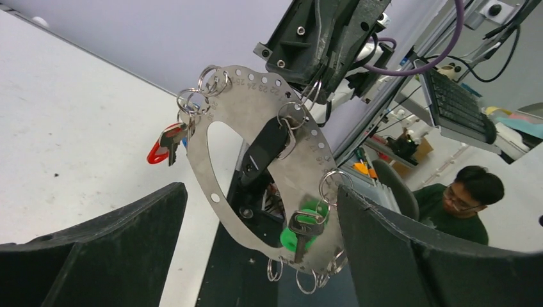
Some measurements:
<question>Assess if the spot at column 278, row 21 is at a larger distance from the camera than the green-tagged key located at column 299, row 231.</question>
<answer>yes</answer>
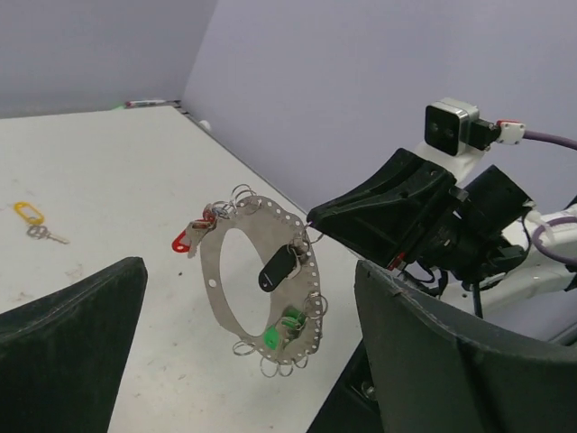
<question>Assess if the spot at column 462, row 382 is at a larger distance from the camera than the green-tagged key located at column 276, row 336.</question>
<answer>no</answer>
